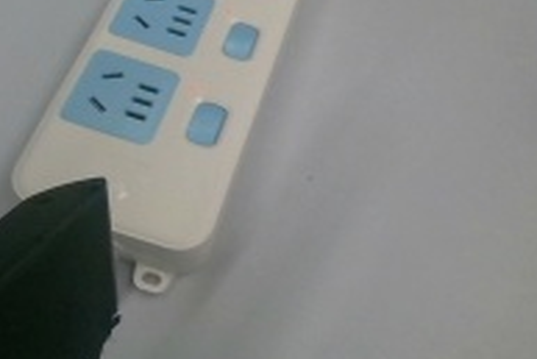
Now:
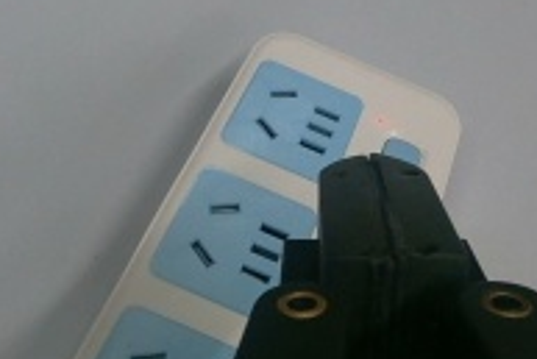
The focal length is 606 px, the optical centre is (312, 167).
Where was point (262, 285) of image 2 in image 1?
[181, 37]
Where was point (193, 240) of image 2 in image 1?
[135, 15]
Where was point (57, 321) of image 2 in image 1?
[53, 87]
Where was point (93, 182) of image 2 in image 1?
[67, 7]
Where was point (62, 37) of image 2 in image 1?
out of view
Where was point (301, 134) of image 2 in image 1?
out of view
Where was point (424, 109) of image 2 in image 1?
out of view
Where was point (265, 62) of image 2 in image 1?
out of view
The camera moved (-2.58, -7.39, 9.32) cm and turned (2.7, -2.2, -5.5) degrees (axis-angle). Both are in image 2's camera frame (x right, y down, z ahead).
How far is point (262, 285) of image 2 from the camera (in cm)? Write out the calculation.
Same point in image 1: (181, 37)
Lens distortion: small
With the camera's turn undone = (181, 37) rotated by (-2.7, 2.2, 5.5) degrees = (218, 57)
Shift in y = 57 - 285 = -228 px
Pixels from centre = 57 - 167 = -110 px
Depth = (focal length * move down - pixels from centre * move ahead) / shift = (606 * (-7.39) - (-110) * 9.32) / (-228) = (-4478.34 - (-1025.2)) / (-228) = -3453.14 / (-228) = 15.1 cm
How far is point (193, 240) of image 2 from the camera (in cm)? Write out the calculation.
Same point in image 1: (135, 15)
Lens distortion: small
With the camera's turn undone = (135, 15) rotated by (-2.7, 2.2, 5.5) degrees = (175, 32)
Shift in y = 32 - 240 = -208 px
Pixels from centre = 32 - 167 = -135 px
Depth = (focal length * move down - pixels from centre * move ahead) / shift = (606 * (-7.39) - (-135) * 9.32) / (-208) = (-4478.34 - (-1258.2)) / (-208) = -3220.14 / (-208) = 15.5 cm
